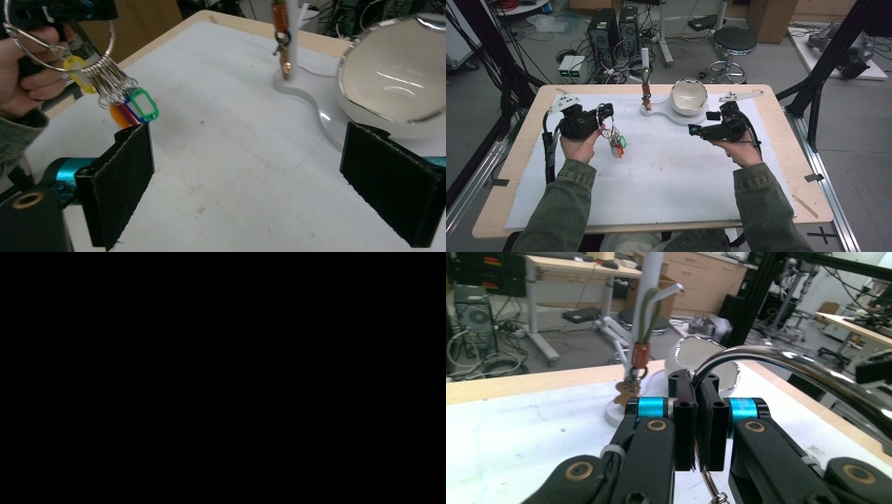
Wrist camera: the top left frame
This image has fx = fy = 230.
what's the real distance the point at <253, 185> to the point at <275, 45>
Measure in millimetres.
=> approx. 307mm
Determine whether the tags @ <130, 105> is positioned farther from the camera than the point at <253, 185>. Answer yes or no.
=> no
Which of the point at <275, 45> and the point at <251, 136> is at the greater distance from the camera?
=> the point at <275, 45>
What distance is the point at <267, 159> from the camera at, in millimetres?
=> approx. 304mm
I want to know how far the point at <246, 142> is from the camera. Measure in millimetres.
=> approx. 329mm
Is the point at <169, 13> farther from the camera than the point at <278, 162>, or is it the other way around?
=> the point at <169, 13>
